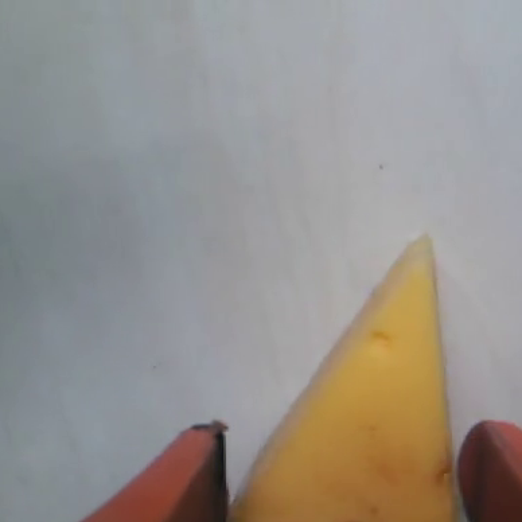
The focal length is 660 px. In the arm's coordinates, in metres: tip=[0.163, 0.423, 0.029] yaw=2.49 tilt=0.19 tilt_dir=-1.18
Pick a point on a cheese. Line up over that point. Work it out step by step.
Cheese: pixel (345, 507)
Spot straight below the gripper: (352, 468)
Offset right in the image ~ -0.001 m
Offset up in the image ~ -0.007 m
Image right, in the arm's axes = (cos(yaw), sin(yaw)) = (cos(2.49), sin(2.49)) = (-0.795, 0.606)
Image up, in the arm's axes = (-sin(yaw), cos(yaw)) = (-0.606, -0.795)
Move = offset right * image right + offset up * image up = -0.001 * (-0.795, 0.606) + (-0.007) * (-0.606, -0.795) = (0.005, 0.005) m
New position = tip + move = (0.163, 0.423) + (0.005, 0.005) = (0.168, 0.428) m
Distance to move = sqrt(0.005**2 + 0.005**2) = 0.007 m
Lined up before the move (within 0.02 m)? 0.007 < 0.02, so yes
